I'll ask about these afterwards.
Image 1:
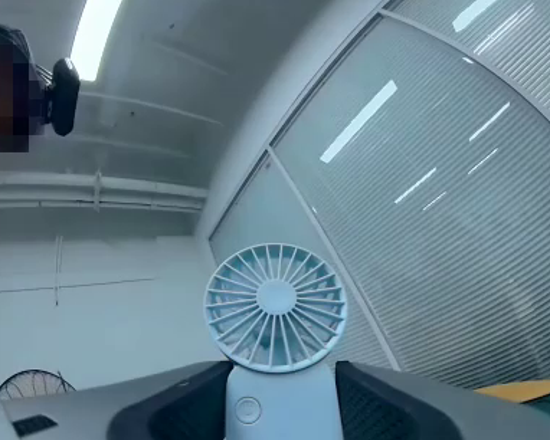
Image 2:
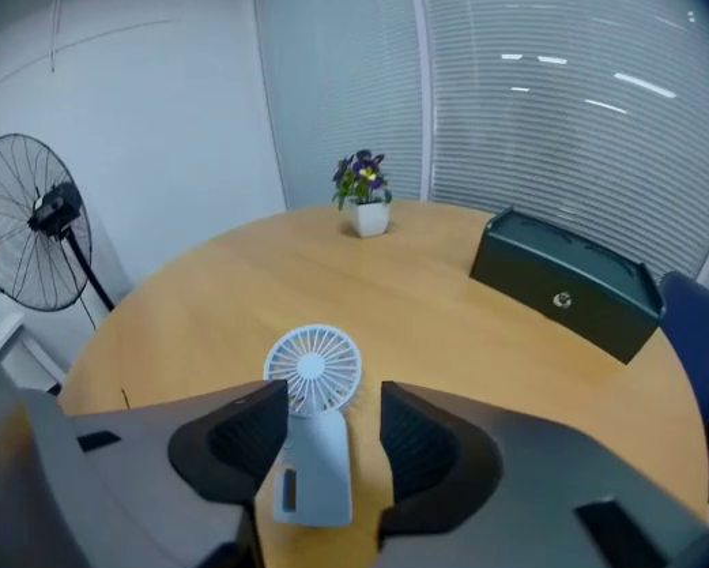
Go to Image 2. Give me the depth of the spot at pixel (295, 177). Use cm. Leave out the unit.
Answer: 127.7
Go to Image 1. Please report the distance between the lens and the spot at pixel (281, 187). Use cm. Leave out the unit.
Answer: 143.8
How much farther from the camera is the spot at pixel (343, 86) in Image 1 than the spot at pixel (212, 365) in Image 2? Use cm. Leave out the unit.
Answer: 92.4
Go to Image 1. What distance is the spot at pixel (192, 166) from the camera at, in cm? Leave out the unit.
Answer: 252.4
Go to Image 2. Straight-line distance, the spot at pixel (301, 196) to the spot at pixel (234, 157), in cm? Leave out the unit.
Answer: 58.1
